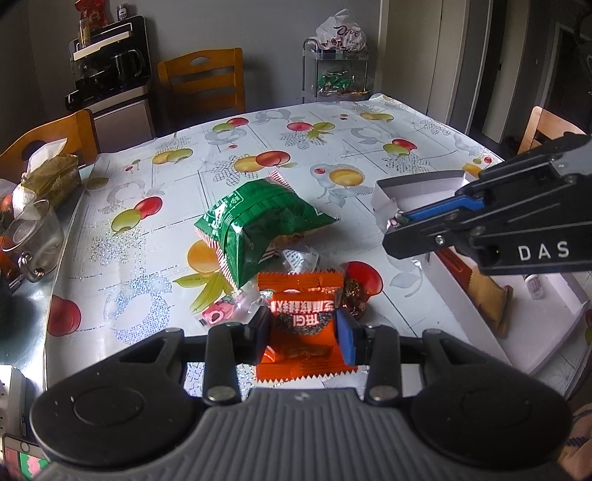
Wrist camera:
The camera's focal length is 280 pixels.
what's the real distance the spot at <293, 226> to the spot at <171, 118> They're about 50.2 inches apart.
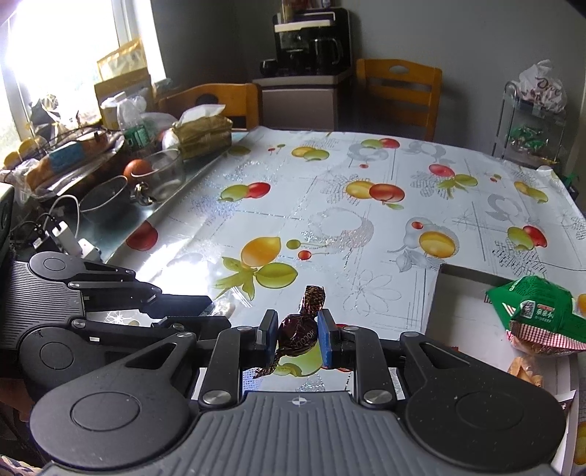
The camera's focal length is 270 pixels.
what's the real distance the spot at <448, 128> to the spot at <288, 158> They're about 45.1 inches apart.
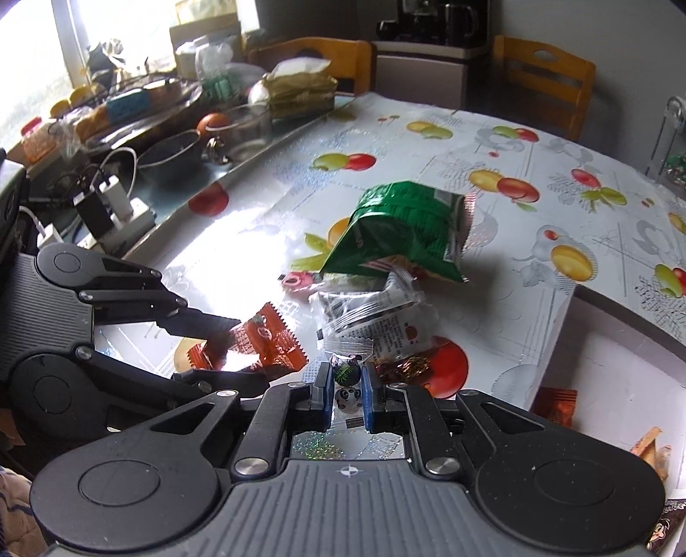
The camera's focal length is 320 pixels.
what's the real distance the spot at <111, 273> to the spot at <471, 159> They're about 18.5 inches apart.
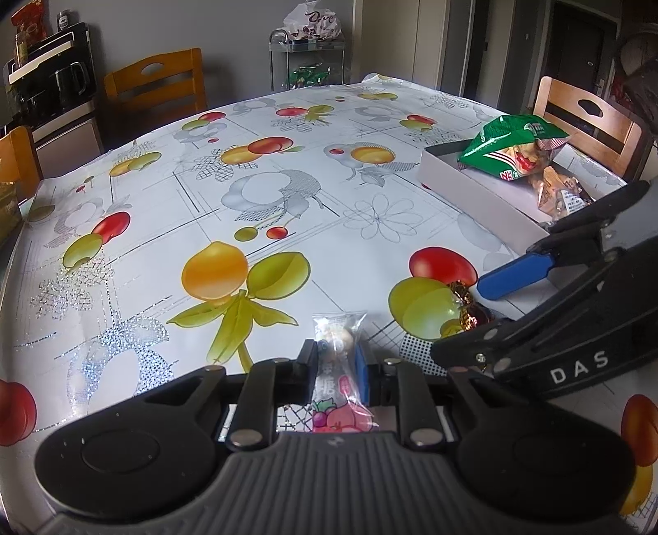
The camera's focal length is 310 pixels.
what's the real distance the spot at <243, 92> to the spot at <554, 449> They're about 63.3 inches apart.
